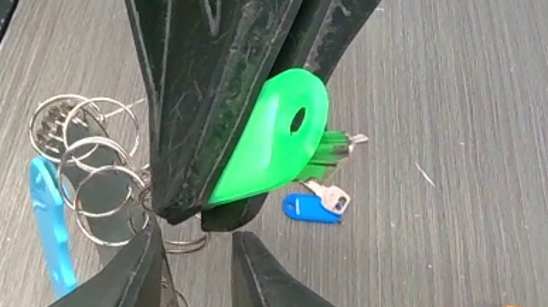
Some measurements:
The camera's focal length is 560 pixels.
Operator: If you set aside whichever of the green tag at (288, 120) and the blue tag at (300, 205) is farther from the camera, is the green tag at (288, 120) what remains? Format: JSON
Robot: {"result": "yes"}
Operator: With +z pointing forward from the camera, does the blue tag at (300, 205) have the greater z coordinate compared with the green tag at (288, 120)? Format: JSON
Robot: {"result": "yes"}
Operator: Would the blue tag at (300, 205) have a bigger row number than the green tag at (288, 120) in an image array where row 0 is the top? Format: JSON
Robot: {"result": "yes"}
